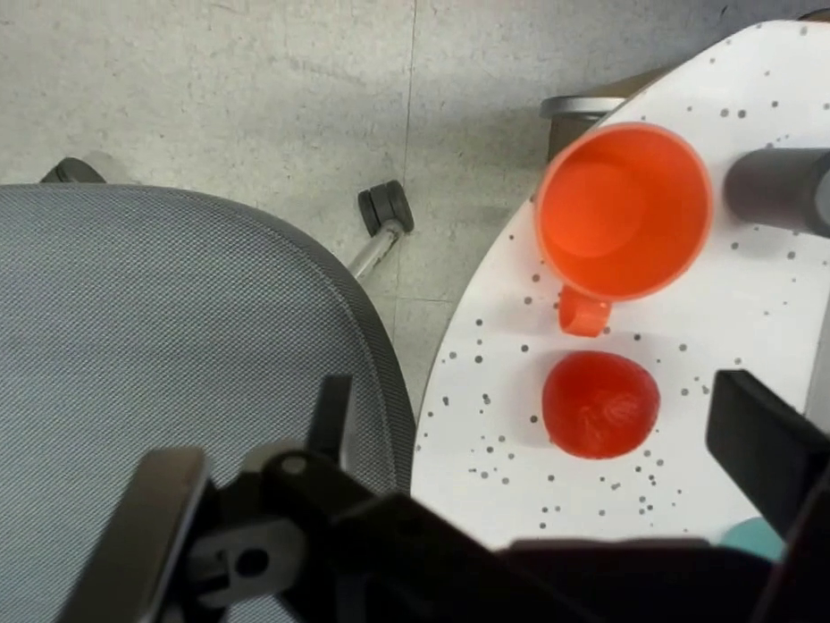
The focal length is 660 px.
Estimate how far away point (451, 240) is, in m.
0.796
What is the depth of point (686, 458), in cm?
28.0
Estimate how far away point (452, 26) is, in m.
0.738
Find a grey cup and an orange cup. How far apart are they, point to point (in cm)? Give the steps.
Grey cup: pixel (809, 189), depth ≈ 20.0 cm
Orange cup: pixel (621, 210), depth ≈ 25.3 cm
Gap in the image plane ≈ 4.1 cm
Depth gap = 25.3 - 20.0 = 5.3 cm
Straight-line distance = sqrt(gap in the image plane^2 + depth gap^2) = sqrt(4.1^2 + 5.3^2) = 6.7 cm
